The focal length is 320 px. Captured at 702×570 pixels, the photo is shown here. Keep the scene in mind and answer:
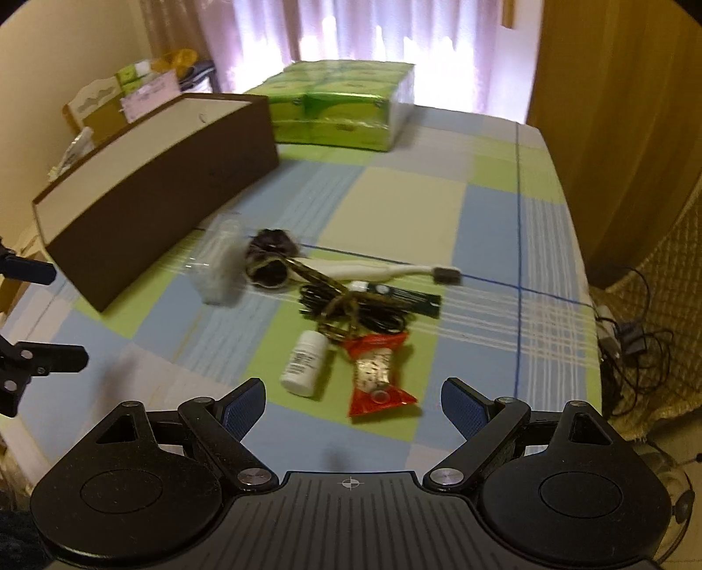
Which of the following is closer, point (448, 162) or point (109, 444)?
point (109, 444)

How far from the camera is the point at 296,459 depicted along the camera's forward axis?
0.223 m

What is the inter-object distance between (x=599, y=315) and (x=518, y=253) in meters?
0.381

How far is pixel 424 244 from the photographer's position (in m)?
0.348

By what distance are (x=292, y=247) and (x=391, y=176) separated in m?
0.193

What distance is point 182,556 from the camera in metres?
0.035

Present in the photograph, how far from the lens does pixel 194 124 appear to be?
0.505 m

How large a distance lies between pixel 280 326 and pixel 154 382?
135 millimetres

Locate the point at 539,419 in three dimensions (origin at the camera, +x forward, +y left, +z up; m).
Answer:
(0.078, -0.055, -0.033)

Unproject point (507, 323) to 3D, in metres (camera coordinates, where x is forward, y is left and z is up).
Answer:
(0.281, -0.151, -0.019)

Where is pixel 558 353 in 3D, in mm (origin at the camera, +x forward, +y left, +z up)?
(257, -197, -46)

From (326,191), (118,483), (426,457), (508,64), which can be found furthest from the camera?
(508,64)

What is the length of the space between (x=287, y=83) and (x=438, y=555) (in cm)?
60.8

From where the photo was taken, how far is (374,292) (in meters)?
0.298

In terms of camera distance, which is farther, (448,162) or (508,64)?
(508,64)

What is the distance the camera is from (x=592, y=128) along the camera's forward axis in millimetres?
475

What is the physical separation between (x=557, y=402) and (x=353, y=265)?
23.0 centimetres

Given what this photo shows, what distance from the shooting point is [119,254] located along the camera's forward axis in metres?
0.311

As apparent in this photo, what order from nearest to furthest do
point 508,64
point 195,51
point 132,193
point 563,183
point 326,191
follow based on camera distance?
point 132,193 < point 326,191 < point 563,183 < point 508,64 < point 195,51

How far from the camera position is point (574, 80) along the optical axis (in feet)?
1.380

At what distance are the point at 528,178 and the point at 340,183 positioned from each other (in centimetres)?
28.3

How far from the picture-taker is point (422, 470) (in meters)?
0.213

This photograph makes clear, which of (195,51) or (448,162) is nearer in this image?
(448,162)
